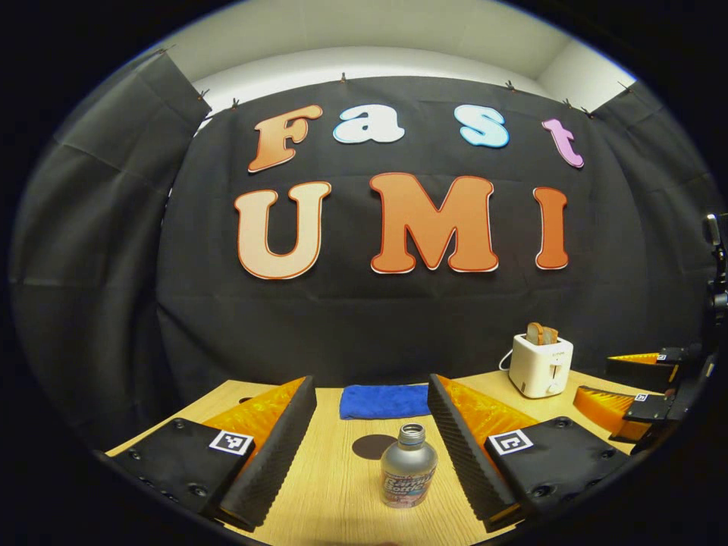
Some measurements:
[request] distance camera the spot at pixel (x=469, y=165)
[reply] It's 55.0 centimetres away.
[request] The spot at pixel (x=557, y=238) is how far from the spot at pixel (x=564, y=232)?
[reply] The distance is about 5.0 centimetres.
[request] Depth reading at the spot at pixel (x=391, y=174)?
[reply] About 53.9 centimetres from the camera.
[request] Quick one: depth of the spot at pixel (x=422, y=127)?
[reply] It's about 55.3 centimetres away.
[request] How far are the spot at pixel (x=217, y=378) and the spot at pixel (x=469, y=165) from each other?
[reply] Just about 94.2 centimetres.
